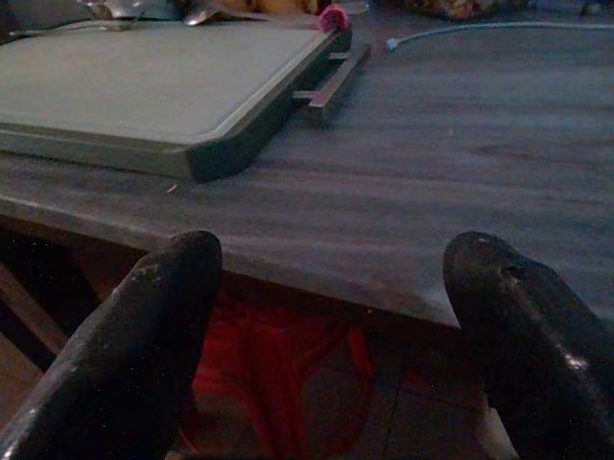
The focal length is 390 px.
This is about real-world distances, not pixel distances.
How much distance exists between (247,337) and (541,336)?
0.393 meters

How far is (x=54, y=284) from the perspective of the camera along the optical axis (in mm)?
414

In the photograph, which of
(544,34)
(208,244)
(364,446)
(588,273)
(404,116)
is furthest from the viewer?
(364,446)

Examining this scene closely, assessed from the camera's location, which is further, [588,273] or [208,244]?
[588,273]

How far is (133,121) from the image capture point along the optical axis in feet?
0.756

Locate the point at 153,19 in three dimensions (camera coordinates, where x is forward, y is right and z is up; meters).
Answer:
(0.447, -0.180, 0.243)

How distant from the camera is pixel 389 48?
0.364 m

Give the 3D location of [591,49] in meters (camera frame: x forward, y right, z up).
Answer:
(0.325, 0.237, 0.152)

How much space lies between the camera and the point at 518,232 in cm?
16.0

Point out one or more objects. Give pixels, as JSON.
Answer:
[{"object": "pale green tray", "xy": [144, 81]}]

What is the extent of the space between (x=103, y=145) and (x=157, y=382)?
191 millimetres

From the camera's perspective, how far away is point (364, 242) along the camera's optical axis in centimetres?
16.3

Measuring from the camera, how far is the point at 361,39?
0.402 m

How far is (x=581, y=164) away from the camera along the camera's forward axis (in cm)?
19.5

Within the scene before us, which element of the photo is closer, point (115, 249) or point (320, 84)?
point (115, 249)

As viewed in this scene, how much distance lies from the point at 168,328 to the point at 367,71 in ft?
1.016

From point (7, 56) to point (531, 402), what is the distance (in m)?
0.493

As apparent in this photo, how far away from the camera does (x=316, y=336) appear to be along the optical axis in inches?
18.06
